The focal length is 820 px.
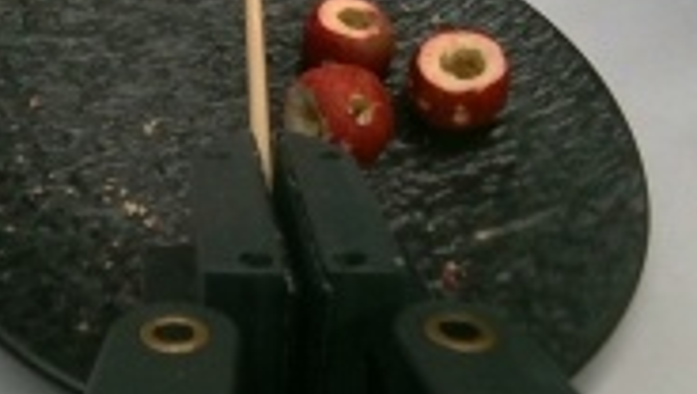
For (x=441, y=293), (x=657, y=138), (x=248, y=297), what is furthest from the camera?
(x=657, y=138)

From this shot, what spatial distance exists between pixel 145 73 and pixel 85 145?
36 millimetres

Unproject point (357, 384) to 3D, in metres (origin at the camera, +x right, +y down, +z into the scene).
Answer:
(0.000, 0.018, 0.081)

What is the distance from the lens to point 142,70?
0.24 metres

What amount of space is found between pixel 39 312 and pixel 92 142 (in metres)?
0.06

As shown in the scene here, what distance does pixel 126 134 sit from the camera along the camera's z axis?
22.7 cm

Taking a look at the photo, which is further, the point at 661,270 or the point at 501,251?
the point at 661,270

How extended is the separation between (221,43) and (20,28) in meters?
0.06

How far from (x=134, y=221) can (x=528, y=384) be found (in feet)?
0.51

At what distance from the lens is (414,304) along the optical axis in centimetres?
7.8

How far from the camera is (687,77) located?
0.32 meters

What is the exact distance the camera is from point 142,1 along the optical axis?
0.26m

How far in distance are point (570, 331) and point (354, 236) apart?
0.437ft

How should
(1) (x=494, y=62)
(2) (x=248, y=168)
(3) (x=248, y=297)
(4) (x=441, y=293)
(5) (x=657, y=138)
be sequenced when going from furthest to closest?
(5) (x=657, y=138) > (1) (x=494, y=62) > (4) (x=441, y=293) > (2) (x=248, y=168) > (3) (x=248, y=297)

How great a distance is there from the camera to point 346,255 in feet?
0.27

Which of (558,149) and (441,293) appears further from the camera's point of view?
(558,149)

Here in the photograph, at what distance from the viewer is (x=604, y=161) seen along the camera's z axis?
24.8 cm

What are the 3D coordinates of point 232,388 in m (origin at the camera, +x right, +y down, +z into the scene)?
(-0.009, 0.015, 0.065)

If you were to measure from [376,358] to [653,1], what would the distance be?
1.016 feet

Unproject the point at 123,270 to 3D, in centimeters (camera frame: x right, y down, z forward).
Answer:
(-5.5, 1.8, 19.6)

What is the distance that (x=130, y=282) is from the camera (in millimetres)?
194

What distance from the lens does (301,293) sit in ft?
0.28
